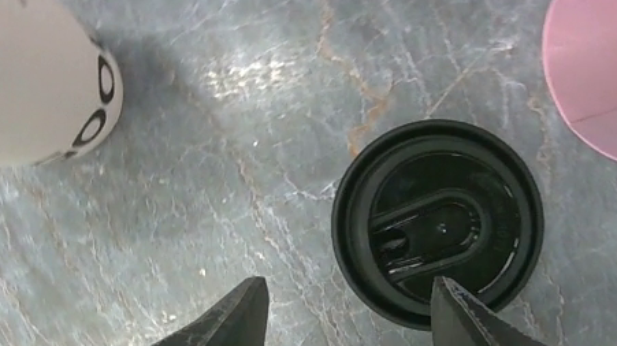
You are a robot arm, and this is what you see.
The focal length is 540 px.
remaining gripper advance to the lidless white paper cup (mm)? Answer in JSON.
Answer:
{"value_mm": 46}
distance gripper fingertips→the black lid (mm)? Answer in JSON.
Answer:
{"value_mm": 79}
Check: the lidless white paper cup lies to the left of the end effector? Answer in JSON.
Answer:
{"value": true}
